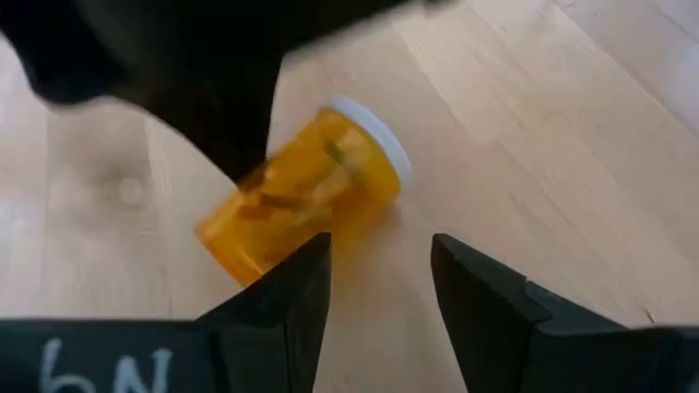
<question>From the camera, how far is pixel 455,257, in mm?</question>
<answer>Somewhere near 88 millimetres.</answer>
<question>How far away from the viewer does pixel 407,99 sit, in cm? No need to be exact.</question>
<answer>Pixel 407,99 sits about 17 centimetres away.</answer>
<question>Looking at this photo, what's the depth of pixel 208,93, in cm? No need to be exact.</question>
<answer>The depth is 10 centimetres.</answer>
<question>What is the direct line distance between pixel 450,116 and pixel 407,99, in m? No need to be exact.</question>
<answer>approx 0.02 metres</answer>
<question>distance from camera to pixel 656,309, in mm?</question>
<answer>Depth: 123 millimetres.</answer>
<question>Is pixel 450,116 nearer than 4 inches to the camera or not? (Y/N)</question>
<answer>N.</answer>
